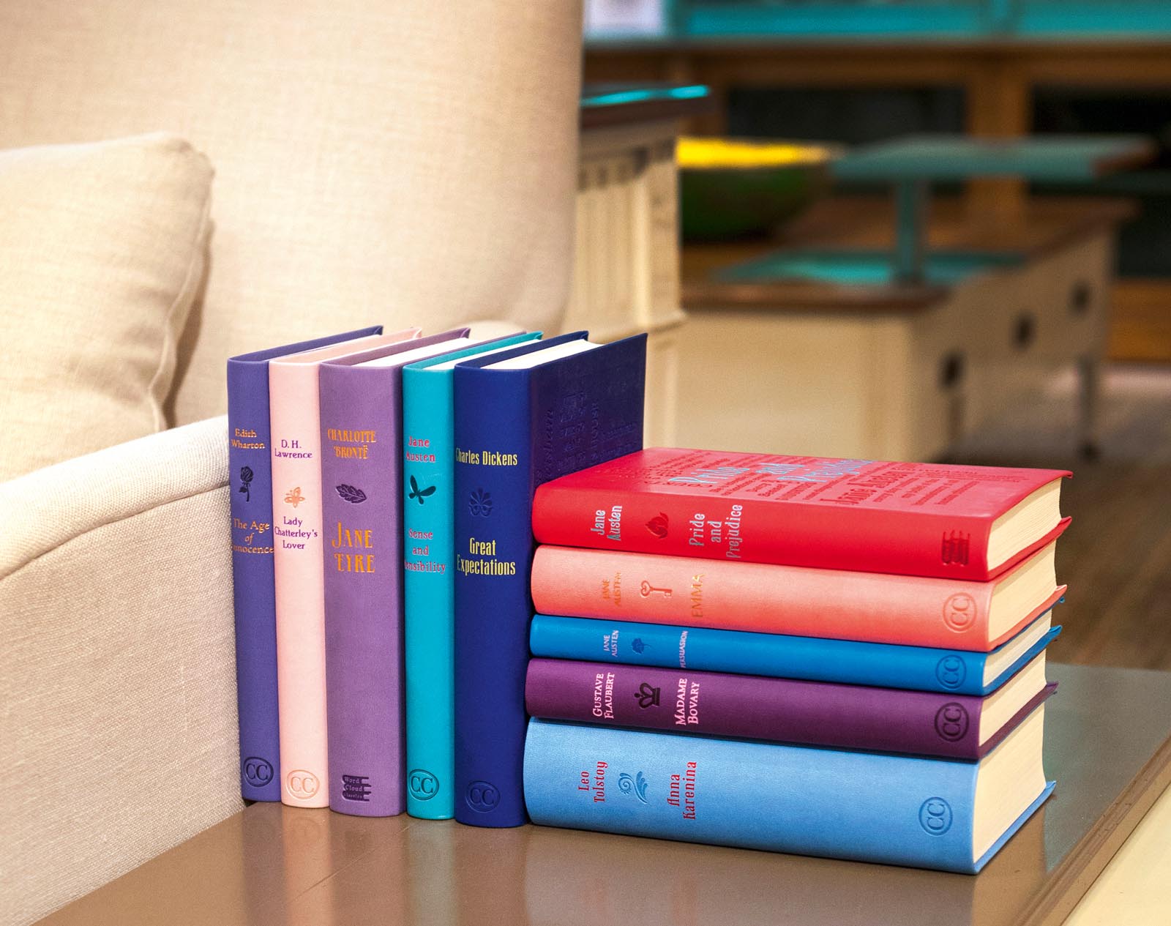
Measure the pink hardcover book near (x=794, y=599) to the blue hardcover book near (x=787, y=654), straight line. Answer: ~2.2cm.
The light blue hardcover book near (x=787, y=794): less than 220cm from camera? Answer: Yes.
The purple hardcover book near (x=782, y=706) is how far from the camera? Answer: ~95.6cm.
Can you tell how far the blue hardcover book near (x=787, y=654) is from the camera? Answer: ~95.5cm.
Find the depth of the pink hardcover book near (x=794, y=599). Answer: ~95.0cm.
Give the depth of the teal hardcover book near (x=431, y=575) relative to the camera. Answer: ~100.5cm.
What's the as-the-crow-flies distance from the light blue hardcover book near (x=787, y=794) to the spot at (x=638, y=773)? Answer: ~6.0cm.
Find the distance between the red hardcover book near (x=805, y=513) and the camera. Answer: ~94.9cm.
